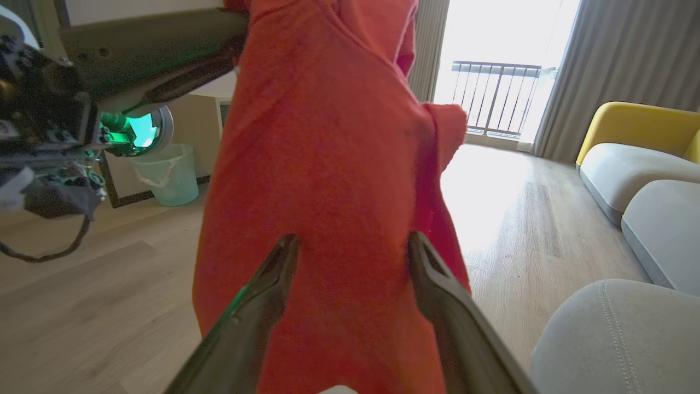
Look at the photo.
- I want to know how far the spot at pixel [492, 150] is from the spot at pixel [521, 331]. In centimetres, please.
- 274 centimetres
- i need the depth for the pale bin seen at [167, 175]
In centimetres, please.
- 126 centimetres
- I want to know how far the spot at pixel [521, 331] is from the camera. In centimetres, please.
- 75 centimetres
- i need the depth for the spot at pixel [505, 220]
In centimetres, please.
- 141 centimetres
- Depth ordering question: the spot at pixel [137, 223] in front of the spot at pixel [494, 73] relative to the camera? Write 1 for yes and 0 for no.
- 1
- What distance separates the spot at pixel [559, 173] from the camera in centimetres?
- 239 centimetres
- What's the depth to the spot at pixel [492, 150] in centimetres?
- 308 centimetres
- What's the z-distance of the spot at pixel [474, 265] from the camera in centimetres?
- 102 centimetres
